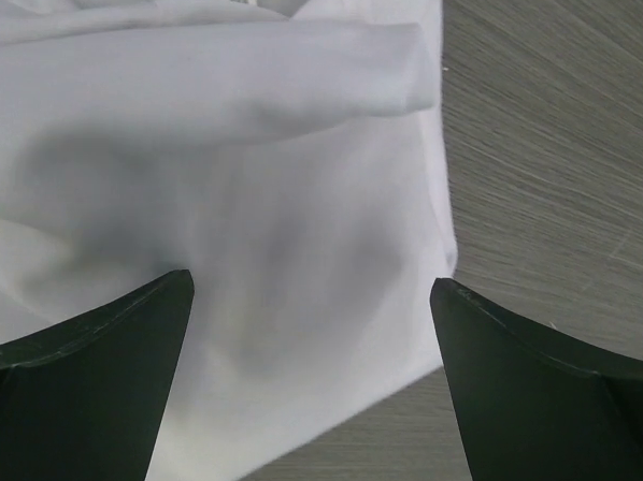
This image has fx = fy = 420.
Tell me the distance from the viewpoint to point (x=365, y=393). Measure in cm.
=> ~19.0 centimetres.
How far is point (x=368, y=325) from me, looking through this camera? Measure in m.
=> ~0.188 metres.
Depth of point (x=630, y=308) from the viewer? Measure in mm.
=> ~312 millimetres.
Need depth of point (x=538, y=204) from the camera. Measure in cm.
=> ~25.6 centimetres.
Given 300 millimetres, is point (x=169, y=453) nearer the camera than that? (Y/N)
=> Y.
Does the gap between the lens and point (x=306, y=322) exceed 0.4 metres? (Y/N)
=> N.
